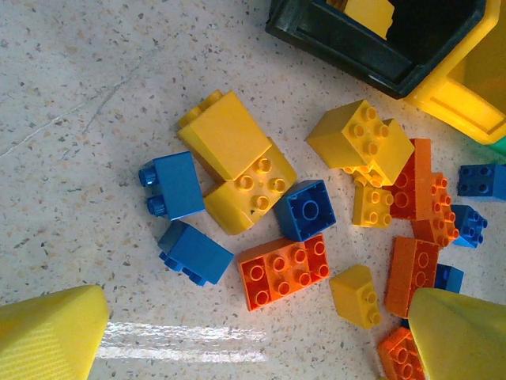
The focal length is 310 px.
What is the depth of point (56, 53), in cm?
15.6
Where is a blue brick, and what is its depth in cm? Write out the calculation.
Location: (304, 213)
Edge pixels: (278, 219), (329, 201)
Size in pixels = √((329 − 278)² + (219 − 201)²) = 54 px
Physical size ≈ 3.7 cm
Depth = focal length × physical size / size in pixels = 310 × 3.7 / 54 = 21.2 cm
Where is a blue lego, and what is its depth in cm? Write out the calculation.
Location: (171, 178)
Edge pixels: (162, 156), (179, 217)
Size in pixels = √((179 − 162)² + (217 − 156)²) = 63 px
Physical size ≈ 3.1 cm
Depth = focal length × physical size / size in pixels = 310 × 3.1 / 63 = 15.3 cm
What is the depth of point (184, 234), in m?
0.16
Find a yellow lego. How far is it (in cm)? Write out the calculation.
Location: (356, 298)
Edge pixels: (347, 269), (363, 328)
Size in pixels = √((363 − 347)² + (328 − 269)²) = 61 px
Physical size ≈ 4.2 cm
Depth = focal length × physical size / size in pixels = 310 × 4.2 / 61 = 21.3 cm
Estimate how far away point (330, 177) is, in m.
0.24
